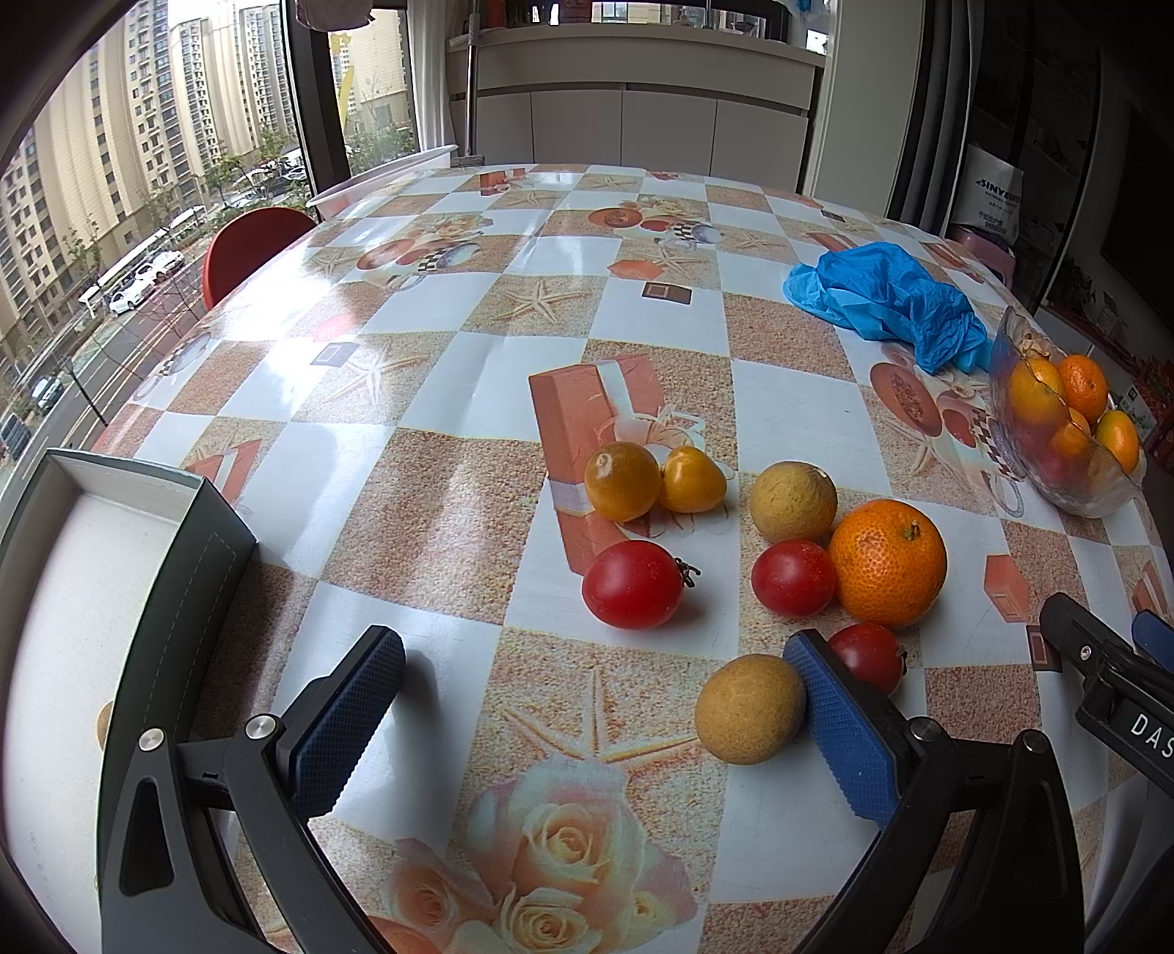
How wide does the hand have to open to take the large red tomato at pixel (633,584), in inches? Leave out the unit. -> 0.9
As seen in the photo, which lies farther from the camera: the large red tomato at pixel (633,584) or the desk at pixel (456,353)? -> desk
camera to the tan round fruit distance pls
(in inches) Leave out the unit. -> 3.4
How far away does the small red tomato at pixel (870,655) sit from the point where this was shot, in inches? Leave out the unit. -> 3.7
